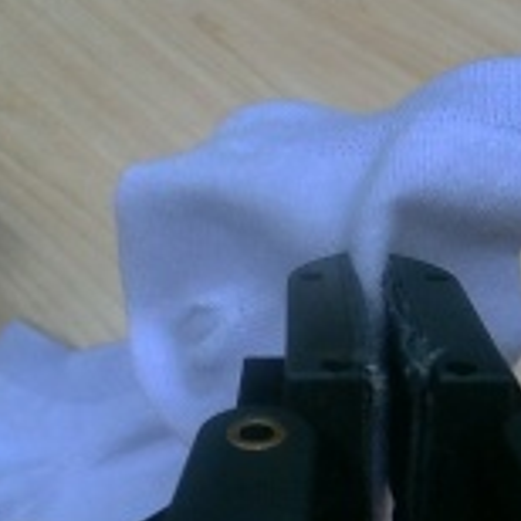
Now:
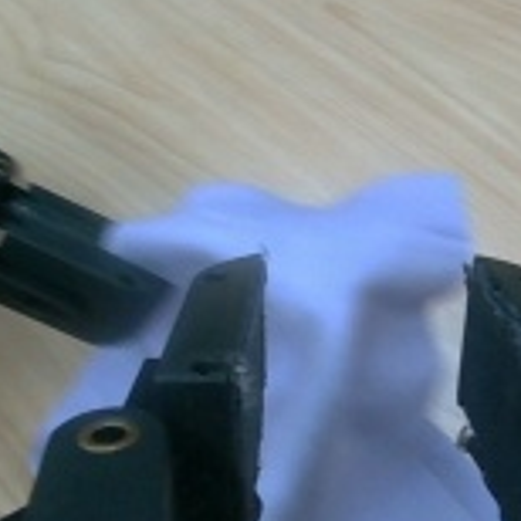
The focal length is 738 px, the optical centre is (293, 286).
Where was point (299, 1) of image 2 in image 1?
[167, 12]
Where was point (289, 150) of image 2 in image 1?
hidden
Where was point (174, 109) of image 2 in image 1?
[32, 124]
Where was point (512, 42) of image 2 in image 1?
[373, 68]
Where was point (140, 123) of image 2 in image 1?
out of view
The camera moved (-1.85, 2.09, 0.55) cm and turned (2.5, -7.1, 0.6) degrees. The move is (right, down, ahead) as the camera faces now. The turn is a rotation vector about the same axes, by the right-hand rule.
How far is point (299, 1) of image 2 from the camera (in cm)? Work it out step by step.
In image 1: (167, 12)
Lens distortion: small
Corrected for the turn = (167, 12) rotated by (-2.5, 7.1, -0.6) degrees = (258, 52)
Parallax in y = 52 - 1 = 51 px
Pixels from centre = 52 - 286 = -234 px
Depth = (focal length · move down - pixels from centre · move ahead) / parallax = (738 · 2.09 - (-234) · 0.55) / 51 = (1542.42 - (-128.7)) / 51 = 1671.12 / 51 = 32.8 cm
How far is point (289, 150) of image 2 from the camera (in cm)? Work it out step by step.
In image 1: hidden, so can't triangulate
Depth by eye ≈ 27.4 cm
